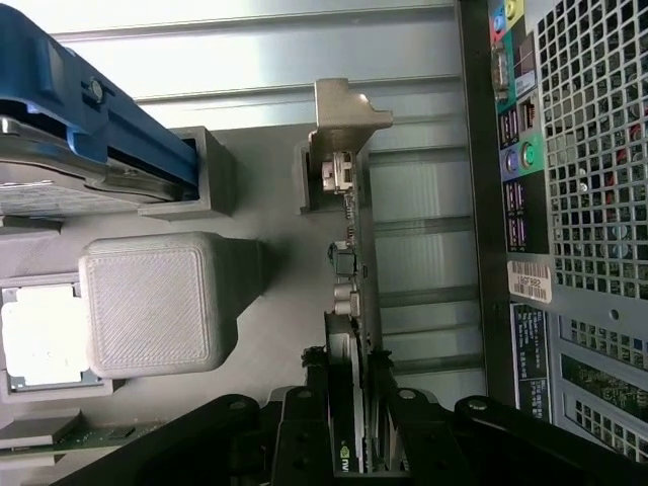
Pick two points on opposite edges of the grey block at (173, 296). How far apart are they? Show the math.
Actual span ≈ 2.8 cm
Edge pixels: (168, 234), (180, 373)
Span in pixels = √((180 - 168)² + (373 - 234)²) = 140 px
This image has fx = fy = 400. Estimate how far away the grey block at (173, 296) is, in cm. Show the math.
Depth = focal length × actual span / span in pixels = 400 × 2.8 / 140 = 8.0 cm
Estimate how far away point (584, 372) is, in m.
0.180
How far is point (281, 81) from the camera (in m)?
0.222
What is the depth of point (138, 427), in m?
0.213
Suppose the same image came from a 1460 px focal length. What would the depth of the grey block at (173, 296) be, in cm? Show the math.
Depth = focal length × actual span / span in pixels = 1460 × 2.8 / 140 = 29.2 cm
